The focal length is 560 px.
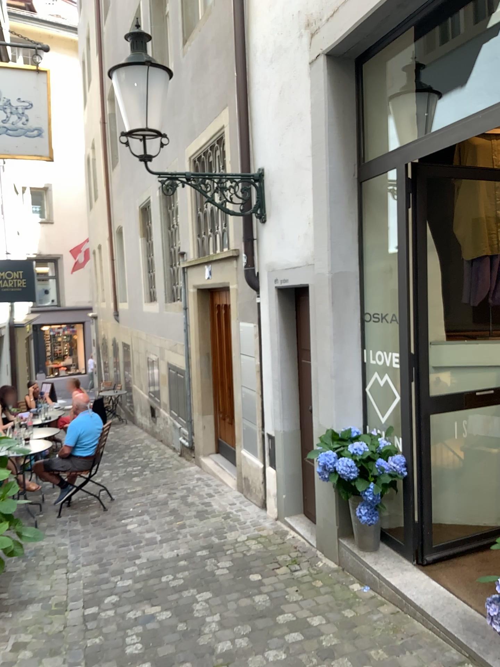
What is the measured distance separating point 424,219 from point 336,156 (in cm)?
75

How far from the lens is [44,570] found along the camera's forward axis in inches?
161

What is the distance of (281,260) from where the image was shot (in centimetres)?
436

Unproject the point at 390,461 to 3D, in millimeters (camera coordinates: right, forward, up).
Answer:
(849, 3402, -788)

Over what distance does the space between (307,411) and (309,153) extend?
2024 mm

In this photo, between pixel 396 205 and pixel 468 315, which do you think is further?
pixel 468 315

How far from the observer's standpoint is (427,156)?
11.2 feet

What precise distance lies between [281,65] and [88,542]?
4.07 meters

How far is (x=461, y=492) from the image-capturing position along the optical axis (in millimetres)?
3945

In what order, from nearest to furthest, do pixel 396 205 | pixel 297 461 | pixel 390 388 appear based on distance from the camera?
pixel 396 205, pixel 390 388, pixel 297 461

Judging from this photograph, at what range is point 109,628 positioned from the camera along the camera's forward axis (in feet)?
10.5

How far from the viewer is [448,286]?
4.16 metres

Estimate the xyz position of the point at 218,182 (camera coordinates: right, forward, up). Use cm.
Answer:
(-26, 456, 122)

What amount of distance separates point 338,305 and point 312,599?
1799 mm

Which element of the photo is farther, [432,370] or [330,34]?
[432,370]

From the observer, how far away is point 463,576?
3.21m

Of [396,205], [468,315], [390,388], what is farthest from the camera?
[468,315]

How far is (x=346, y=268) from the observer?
145 inches

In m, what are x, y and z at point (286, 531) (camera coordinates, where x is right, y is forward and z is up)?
(0.28, 4.48, -1.60)

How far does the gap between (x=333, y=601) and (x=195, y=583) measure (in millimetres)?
951

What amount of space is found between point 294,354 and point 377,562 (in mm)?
1770

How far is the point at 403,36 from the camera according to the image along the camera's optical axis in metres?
3.50
